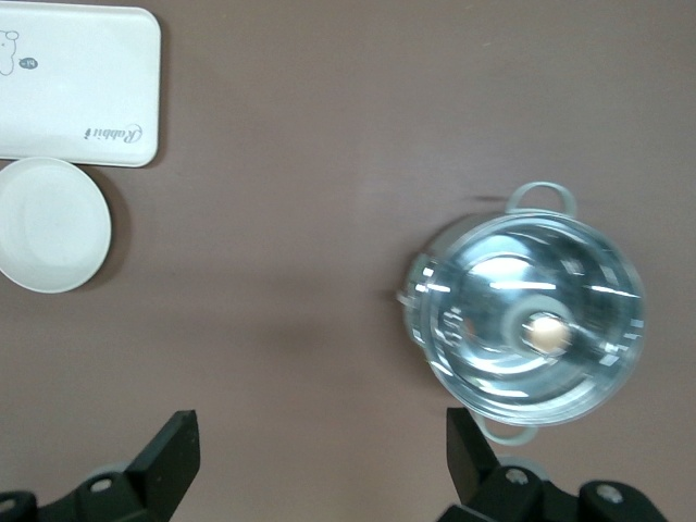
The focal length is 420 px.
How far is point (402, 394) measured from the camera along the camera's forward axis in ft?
2.027

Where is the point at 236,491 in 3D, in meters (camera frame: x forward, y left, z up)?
(0.649, 0.177, -0.355)

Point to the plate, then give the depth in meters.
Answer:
(52,224), 0.632 meters

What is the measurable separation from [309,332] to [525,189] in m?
0.366

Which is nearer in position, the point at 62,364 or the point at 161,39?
the point at 161,39

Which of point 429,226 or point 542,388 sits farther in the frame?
point 429,226

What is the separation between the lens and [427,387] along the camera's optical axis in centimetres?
61.4

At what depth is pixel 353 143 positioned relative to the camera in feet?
1.945

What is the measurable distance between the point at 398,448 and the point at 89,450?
486 millimetres

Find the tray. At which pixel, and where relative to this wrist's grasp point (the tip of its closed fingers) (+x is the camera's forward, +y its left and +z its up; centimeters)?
(77, 82), offset (44.5, 38.8, 32.4)

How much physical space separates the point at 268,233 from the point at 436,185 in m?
0.250

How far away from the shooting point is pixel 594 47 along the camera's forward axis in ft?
1.837

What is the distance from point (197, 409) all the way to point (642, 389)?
25.71 inches

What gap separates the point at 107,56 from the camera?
0.602 meters

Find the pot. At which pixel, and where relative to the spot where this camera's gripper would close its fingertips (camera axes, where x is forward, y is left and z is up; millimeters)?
[522, 321], offset (261, -185, 0)

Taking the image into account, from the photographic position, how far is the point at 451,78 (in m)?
0.576

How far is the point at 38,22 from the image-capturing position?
23.76 inches

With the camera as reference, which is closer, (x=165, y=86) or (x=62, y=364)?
(x=165, y=86)

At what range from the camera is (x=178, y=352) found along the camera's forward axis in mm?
637

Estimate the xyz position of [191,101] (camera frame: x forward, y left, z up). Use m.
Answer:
(0.604, 0.229, 0.233)
